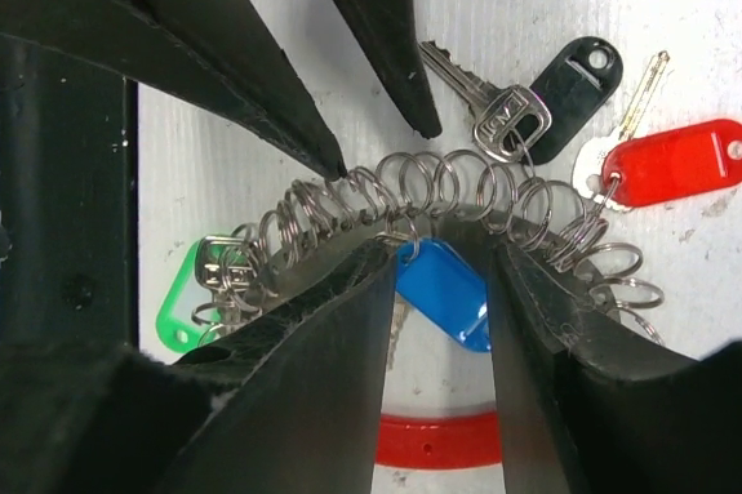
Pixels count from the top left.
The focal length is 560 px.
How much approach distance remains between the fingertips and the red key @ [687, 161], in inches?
1.5 inches in the pointing direction.

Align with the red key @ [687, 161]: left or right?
From what I can see, right.

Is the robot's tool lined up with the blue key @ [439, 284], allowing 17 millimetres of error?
no

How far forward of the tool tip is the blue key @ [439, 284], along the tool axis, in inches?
Close to 0.6 inches.

